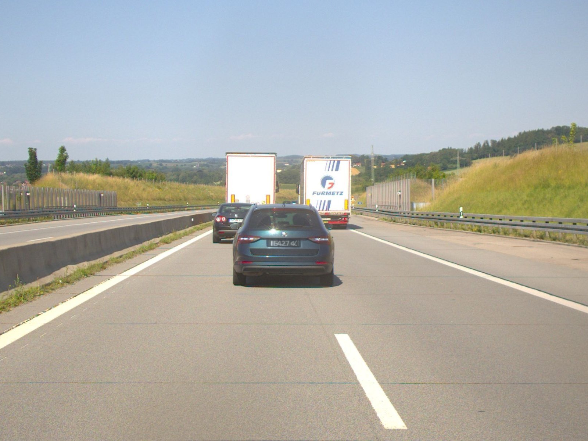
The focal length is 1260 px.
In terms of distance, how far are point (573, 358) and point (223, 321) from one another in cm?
501

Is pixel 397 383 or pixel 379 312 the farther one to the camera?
pixel 379 312

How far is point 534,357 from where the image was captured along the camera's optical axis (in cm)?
1245

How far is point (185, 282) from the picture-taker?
76.4 ft

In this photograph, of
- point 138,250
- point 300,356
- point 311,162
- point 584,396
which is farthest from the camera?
point 311,162

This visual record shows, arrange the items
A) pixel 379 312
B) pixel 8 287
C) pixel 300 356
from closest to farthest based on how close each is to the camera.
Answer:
pixel 300 356 → pixel 379 312 → pixel 8 287

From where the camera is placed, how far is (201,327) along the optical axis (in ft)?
49.3

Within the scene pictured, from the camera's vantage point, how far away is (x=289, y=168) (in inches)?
2516

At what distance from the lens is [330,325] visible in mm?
15343

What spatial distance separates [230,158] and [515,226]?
15.8 m

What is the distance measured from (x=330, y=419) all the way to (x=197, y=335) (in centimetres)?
559

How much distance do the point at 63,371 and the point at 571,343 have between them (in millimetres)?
5651

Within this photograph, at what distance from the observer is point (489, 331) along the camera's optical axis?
14888mm

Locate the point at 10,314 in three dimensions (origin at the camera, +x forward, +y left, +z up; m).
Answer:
(16.49, 3.73, -1.22)

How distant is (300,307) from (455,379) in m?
7.09

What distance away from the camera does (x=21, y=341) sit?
532 inches

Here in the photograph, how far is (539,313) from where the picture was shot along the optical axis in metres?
17.3

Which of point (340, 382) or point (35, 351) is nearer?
point (340, 382)

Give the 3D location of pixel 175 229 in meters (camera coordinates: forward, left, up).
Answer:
(48.21, 4.56, -0.35)

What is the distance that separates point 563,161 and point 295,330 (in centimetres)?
5518

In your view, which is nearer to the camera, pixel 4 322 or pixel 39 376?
pixel 39 376

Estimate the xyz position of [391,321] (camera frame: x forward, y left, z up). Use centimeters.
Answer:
(1602, -124, -127)

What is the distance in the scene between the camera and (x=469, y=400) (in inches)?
384
